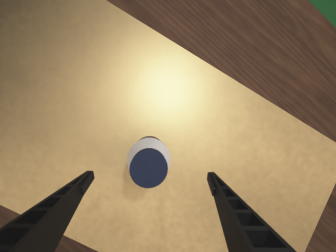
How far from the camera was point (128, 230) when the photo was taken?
24.7cm

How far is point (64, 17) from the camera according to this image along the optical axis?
0.246 meters

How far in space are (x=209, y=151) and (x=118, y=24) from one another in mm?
247

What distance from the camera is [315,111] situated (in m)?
0.288

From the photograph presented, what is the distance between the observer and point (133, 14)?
25.8 centimetres

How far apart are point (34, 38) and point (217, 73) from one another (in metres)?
0.285

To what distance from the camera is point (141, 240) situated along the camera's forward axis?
0.248 m

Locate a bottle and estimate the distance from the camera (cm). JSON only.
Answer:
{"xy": [148, 162], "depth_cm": 12.7}

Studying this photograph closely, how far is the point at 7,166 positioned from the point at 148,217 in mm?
216

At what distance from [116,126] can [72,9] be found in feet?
0.622

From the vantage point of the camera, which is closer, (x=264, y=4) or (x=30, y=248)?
(x=30, y=248)

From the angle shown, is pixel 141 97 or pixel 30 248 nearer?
pixel 30 248

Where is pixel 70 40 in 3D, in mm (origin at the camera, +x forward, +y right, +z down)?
(246, -147, -129)

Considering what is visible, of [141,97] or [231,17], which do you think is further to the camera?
[231,17]

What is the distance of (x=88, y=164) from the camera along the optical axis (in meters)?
0.243

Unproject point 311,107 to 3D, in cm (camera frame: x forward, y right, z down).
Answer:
(28.7, 25.4, -3.3)

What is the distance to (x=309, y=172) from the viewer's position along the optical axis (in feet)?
0.928

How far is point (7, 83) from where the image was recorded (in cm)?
23.4
